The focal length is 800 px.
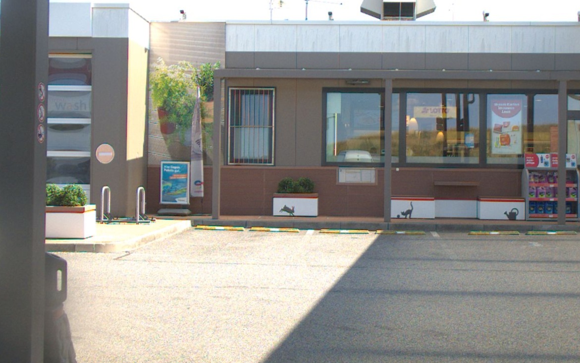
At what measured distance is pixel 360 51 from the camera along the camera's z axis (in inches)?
730

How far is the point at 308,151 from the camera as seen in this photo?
735 inches

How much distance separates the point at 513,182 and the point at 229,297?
11108mm

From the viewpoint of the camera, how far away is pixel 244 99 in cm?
2156

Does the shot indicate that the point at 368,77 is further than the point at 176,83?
No

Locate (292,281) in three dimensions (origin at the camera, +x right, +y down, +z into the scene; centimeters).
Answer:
(3, 118, 1003)

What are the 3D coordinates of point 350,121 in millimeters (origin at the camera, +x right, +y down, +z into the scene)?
(1729, -1636, 22801)

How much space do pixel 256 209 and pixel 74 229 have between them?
6406 millimetres

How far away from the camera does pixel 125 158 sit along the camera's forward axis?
17239 mm

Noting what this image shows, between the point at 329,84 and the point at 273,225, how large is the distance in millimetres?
3700

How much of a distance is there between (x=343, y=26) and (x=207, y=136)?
402cm

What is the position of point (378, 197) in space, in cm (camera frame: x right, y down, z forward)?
(205, 36, 1847)

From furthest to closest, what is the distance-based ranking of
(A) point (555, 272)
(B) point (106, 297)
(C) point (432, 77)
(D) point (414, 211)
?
(D) point (414, 211) > (C) point (432, 77) > (A) point (555, 272) > (B) point (106, 297)

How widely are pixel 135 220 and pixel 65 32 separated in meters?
4.45

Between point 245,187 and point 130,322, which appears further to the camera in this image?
point 245,187

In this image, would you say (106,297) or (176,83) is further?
(176,83)

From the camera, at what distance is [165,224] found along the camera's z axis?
1568 centimetres

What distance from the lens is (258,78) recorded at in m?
17.3

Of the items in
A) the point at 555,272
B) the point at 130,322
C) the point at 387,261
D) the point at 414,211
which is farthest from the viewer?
the point at 414,211

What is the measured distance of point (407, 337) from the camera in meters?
7.01

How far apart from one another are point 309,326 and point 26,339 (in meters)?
3.62

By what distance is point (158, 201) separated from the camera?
18906 mm

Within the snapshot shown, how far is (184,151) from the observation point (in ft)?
61.9
